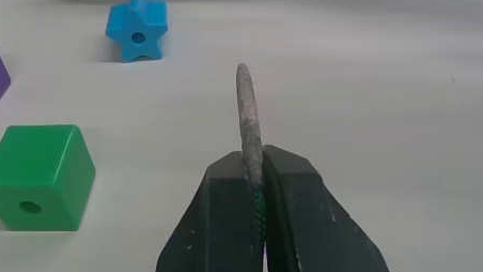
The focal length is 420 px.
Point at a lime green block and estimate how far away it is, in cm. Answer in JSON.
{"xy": [39, 178], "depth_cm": 14.5}
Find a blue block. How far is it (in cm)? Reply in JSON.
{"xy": [138, 23], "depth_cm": 22.3}
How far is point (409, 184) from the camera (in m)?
0.165
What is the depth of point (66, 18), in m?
0.276
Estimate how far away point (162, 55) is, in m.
0.241
